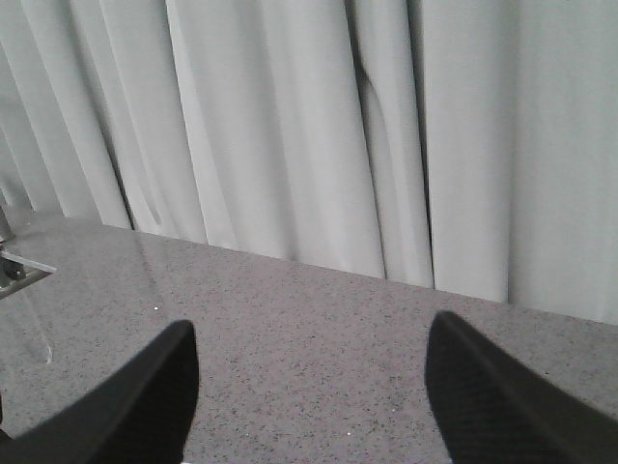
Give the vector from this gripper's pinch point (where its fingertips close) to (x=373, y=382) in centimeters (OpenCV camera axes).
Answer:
(6.4, 13.9, 38.8)

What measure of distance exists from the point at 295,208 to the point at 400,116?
0.26 meters

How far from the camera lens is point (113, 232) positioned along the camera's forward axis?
1.01m

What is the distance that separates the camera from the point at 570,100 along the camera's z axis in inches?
20.01

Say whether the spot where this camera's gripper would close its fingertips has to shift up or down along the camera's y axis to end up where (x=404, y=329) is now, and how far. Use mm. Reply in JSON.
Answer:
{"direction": "down", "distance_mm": 100}

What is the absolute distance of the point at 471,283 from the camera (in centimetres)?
61.9

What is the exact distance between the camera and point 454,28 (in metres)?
0.51

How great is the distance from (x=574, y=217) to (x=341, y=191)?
0.29 meters

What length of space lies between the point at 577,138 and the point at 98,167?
34.15 inches

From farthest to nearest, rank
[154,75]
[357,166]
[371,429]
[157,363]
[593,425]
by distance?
[154,75], [357,166], [371,429], [157,363], [593,425]

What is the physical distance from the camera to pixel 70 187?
3.555ft

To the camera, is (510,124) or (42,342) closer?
(510,124)

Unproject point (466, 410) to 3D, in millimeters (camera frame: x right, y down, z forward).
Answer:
(30, 36, 92)

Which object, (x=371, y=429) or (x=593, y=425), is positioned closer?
(x=593, y=425)

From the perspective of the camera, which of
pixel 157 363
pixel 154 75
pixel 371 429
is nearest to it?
pixel 157 363

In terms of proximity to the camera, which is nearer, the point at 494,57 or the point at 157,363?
the point at 157,363

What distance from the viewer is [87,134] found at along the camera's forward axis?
955 millimetres

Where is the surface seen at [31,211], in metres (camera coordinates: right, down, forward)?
(-0.721, -0.028, 1.223)

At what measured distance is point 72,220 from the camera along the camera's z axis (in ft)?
3.66

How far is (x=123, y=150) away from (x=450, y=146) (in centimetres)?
65.3

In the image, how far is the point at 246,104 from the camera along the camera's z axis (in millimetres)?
713

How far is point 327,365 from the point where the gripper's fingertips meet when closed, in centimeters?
44.3

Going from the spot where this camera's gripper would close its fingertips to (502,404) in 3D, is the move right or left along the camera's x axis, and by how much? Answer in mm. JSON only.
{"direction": "right", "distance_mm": 30}

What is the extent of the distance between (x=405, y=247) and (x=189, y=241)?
17.62 inches

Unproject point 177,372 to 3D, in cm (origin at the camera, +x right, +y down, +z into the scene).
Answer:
(-2.8, 3.1, 9.7)

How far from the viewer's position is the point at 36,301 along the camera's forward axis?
30.59 inches

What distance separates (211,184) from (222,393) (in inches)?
15.44
